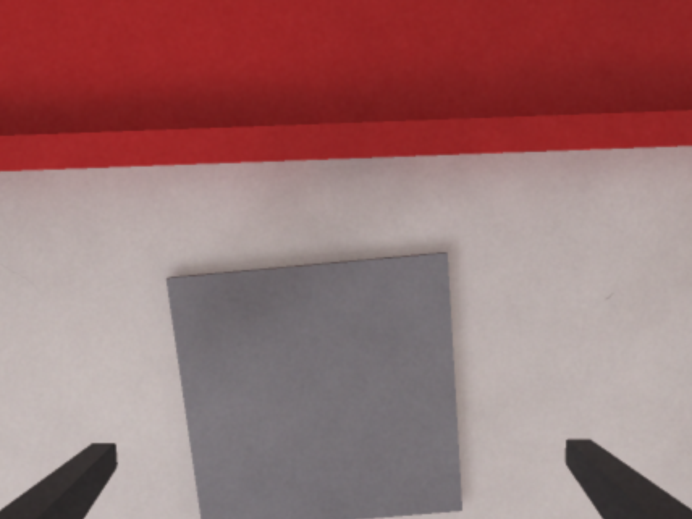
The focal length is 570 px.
### Find the distance between pixel x=83, y=183 and the tile at x=319, y=392.
distance from pixel x=83, y=183 to the tile at x=319, y=392 is roughly 7.6cm

### Is pixel x=286, y=390 nearer than 7cm to the camera or not?
No

### I want to know how far the tile at x=319, y=392 is from the camera.
From the lens, the tile at x=319, y=392 is about 14.1cm away.

### Please estimate how far pixel x=286, y=390 lies from pixel x=309, y=8.
The distance of pixel x=286, y=390 from pixel x=309, y=8 is about 8.9cm.

### how far away is pixel x=296, y=217 from the camera in this shot
The distance between the lens and pixel x=296, y=217 is 13.6cm.

### Depth estimate for pixel x=364, y=301, please.
The depth at pixel x=364, y=301 is 13.7cm.

### Estimate the distance that separates pixel x=605, y=275 and pixel x=102, y=193.
Taking depth into account, pixel x=605, y=275 and pixel x=102, y=193 are 12.3cm apart.

